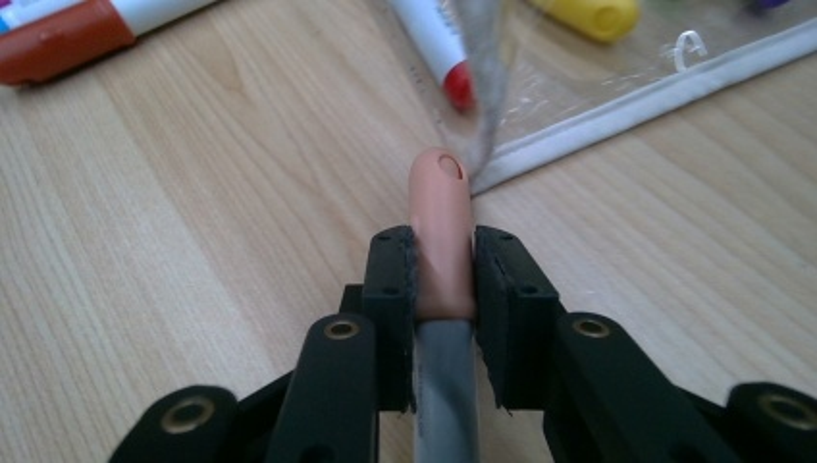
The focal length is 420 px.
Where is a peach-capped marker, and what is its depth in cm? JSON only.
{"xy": [440, 232], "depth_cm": 9.6}
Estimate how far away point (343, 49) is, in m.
0.158
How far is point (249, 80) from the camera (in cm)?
15.2
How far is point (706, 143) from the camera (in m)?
0.139
